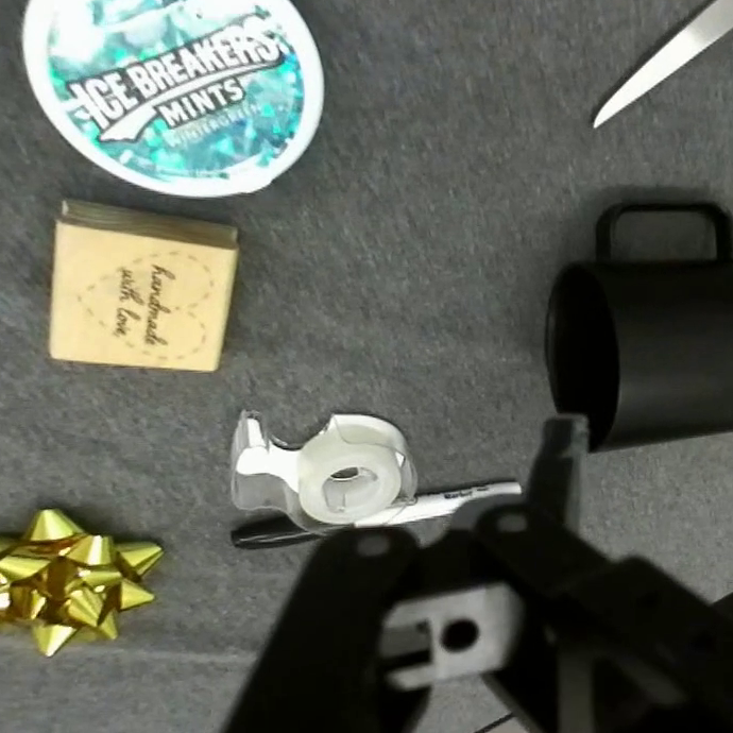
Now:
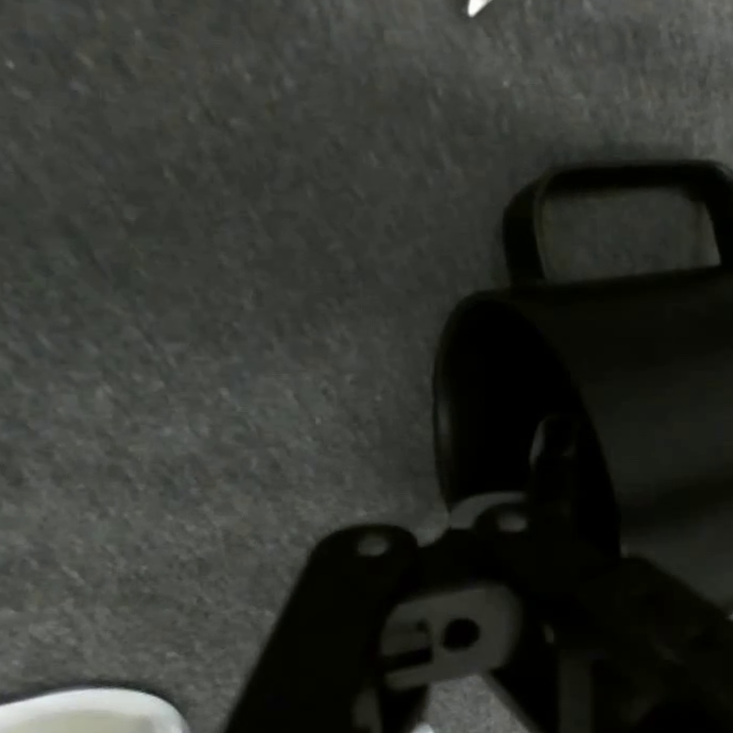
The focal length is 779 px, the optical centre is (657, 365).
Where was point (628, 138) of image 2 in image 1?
[671, 184]
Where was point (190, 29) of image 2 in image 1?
[471, 133]
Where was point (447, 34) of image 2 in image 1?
[582, 136]
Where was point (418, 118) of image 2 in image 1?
[562, 171]
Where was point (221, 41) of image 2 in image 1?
[482, 138]
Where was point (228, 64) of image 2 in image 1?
[483, 147]
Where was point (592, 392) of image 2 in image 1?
[618, 321]
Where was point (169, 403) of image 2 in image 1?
[430, 291]
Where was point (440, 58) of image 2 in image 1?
[576, 145]
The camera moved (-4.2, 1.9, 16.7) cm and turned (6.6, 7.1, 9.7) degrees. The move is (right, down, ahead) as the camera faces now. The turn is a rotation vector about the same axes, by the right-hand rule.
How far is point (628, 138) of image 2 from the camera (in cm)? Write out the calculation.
Match in image 1: (671, 184)
Lens distortion: small
With the camera's turn undone = (671, 184) rotated by (-6.6, -7.1, -9.7) degrees = (552, 284)
Disparity in y = 284 - 138 = 146 px
Pixels from centre = 284 - 365 = -81 px
Depth = (focal length × move down - pixels from centre × move ahead) / disparity = (779 × 1.9 - (-81) × 16.7) / 146 = (1480.1 - (-1352.7)) / 146 = 2832.8 / 146 = 19.4 cm
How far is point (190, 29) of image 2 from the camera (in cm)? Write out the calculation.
Match in image 1: (471, 133)
Lens distortion: small
With the camera's turn undone = (471, 133) rotated by (-6.6, -7.1, -9.7) degrees = (342, 263)
Disparity in y = 263 - 29 = 234 px
Pixels from centre = 263 - 365 = -102 px
Depth = (focal length × move down - pixels from centre × move ahead) / disparity = (779 × 1.9 - (-102) × 16.7) / 234 = (1480.1 - (-1703.4)) / 234 = 3183.5 / 234 = 13.6 cm
